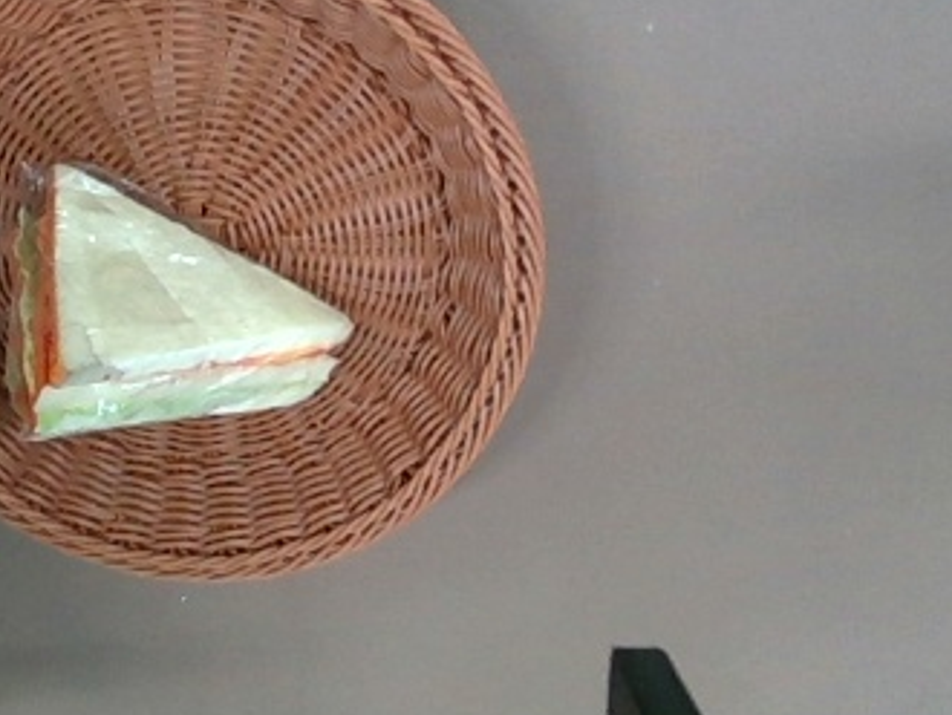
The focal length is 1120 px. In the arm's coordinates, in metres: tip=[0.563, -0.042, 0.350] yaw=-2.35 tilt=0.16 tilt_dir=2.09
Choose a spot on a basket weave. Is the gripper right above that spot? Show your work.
Basket weave: pixel (206, 47)
Where the gripper would land: (372, 180)
Error right in the image ≈ -0.068 m
Error up in the image ≈ 0.056 m
Image right, in the arm's axes = (cos(yaw), sin(yaw)) = (cos(-2.35), sin(-2.35)) = (-0.703, -0.711)
Image up, in the arm's axes = (-sin(yaw), cos(yaw)) = (0.711, -0.703)
Move = error right · image right + error up · image up = -0.068 · (-0.703, -0.711) + 0.056 · (0.711, -0.703) = (0.088, 0.009) m
New position = tip + move = (0.563, -0.042) + (0.088, 0.009) = (0.651, -0.033) m
Distance to move = √(0.088² + 0.009²) = 0.088 m
Lined up (within 0.02 m)? 0.088 ≥ 0.02, so no
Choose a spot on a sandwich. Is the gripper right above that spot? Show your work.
Sandwich: pixel (142, 321)
Where the gripper would land: (372, 180)
Error right in the image ≈ -0.082 m
Error up in the image ≈ -0.036 m
Image right, in the arm's axes = (cos(yaw), sin(yaw)) = (cos(-2.35), sin(-2.35)) = (-0.703, -0.711)
Image up, in the arm's axes = (-sin(yaw), cos(yaw)) = (0.711, -0.703)
Move = error right · image right + error up · image up = -0.082 · (-0.703, -0.711) + (-0.036) · (0.711, -0.703) = (0.032, 0.084) m
New position = tip + move = (0.563, -0.042) + (0.032, 0.084) = (0.595, 0.042) m
Distance to move = √(0.032² + 0.084²) = 0.090 m
Lined up (within 0.02 m)? 0.090 ≥ 0.02, so no
